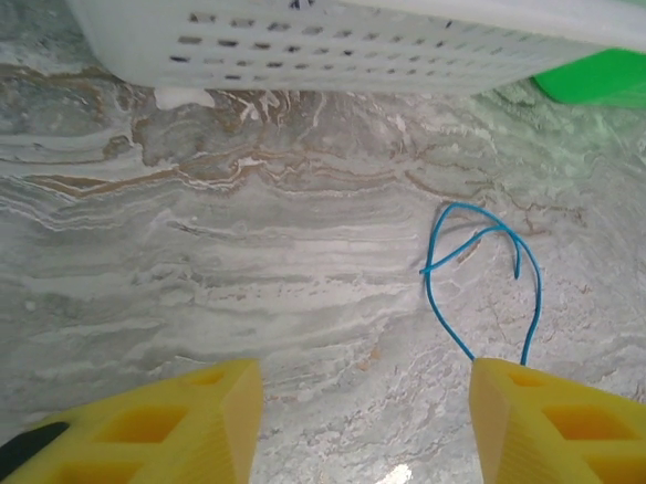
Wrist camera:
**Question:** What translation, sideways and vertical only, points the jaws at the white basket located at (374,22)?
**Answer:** 0.2 cm to the right and 6.9 cm up.

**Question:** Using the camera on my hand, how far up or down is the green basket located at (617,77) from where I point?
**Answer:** 3.8 cm up.

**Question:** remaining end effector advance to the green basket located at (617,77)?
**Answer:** 19.9 cm.

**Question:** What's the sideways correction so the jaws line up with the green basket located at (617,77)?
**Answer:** 14.9 cm to the right.

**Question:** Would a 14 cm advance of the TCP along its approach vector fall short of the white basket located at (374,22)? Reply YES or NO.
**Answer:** NO.

